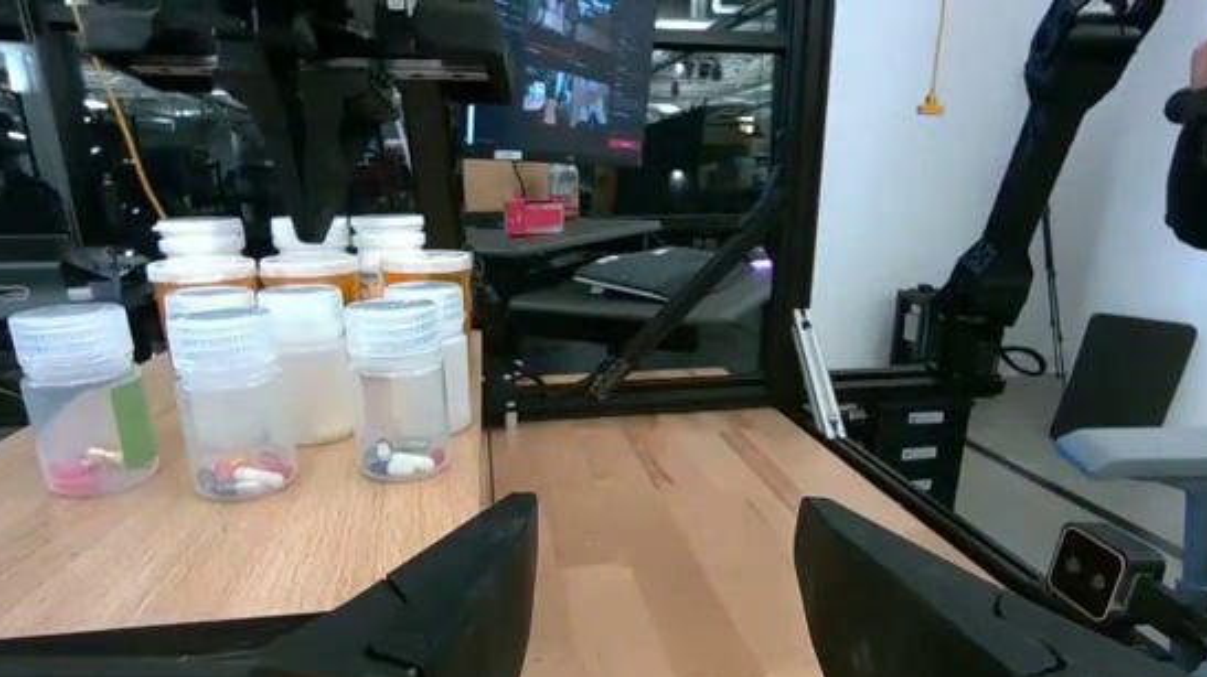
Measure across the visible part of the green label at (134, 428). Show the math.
Real span ≈ 2.7 cm
Endpoints: (125, 384), (143, 466)
Apparent span = √((143 - 125)² + (466 - 384)²) = 84 px
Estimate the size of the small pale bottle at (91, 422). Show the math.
Real span ≈ 6.1 cm
Endpoints: (63, 306), (108, 493)
Apparent span = √((108 - 63)² + (493 - 306)²) = 192 px
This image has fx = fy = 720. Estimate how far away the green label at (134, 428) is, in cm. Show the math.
Depth = focal length · real span / apparent span = 720 · 2.7 / 84 = 23.1 cm
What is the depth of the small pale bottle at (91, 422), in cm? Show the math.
Depth = focal length · real span / apparent span = 720 · 6.1 / 192 = 22.9 cm
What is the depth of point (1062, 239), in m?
2.729
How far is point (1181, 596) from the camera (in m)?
0.371
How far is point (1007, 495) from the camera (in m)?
2.374
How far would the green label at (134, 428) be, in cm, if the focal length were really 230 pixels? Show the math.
Depth = focal length · real span / apparent span = 230 · 2.7 / 84 = 7.4 cm
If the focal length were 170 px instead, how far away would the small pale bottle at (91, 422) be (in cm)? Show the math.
Depth = focal length · real span / apparent span = 170 · 6.1 / 192 = 5.4 cm
